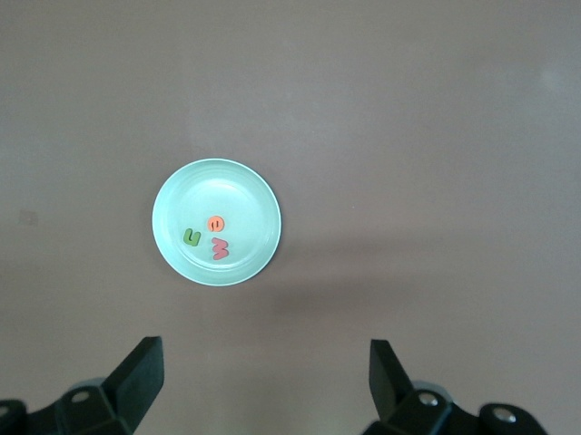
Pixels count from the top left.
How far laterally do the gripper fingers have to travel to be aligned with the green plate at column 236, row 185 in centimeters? 7.4 to the left
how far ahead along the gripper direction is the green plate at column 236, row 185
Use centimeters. 39.8
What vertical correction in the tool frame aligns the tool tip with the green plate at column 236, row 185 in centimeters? 6.7 up
